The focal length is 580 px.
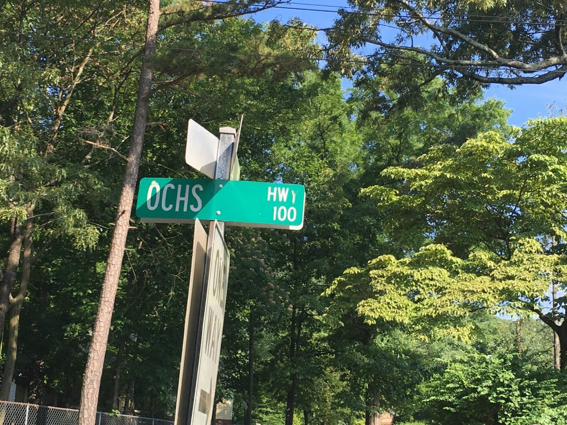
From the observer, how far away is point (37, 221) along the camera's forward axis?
669 inches

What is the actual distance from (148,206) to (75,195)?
32.8ft

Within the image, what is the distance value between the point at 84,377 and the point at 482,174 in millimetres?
10112

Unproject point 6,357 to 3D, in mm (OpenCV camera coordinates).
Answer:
(-7330, 3837, 15422)

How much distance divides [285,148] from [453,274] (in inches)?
421

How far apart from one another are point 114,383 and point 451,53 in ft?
46.9

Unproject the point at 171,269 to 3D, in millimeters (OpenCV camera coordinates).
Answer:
(-3215, 1635, 16766)

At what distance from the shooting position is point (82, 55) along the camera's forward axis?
50.6 feet

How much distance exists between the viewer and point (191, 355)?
2.05 metres

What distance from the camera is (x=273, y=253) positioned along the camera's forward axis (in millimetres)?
21469

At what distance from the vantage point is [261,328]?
24.4 metres

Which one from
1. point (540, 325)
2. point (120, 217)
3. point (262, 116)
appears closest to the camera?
point (120, 217)

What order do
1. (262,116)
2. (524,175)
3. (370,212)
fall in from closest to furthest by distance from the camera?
(524,175) < (262,116) < (370,212)

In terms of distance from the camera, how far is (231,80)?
14.9m

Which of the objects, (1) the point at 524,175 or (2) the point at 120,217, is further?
(1) the point at 524,175

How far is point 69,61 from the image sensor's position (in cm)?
1540

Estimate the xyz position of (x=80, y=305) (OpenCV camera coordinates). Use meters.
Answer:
(-6.03, 2.76, 17.30)

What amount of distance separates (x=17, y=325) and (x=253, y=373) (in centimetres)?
1188

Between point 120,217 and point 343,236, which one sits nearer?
point 120,217

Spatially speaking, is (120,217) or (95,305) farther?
(95,305)

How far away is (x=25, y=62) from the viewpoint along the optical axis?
40.2ft

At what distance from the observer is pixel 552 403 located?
13.2 meters

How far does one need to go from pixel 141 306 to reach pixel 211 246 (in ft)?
55.0
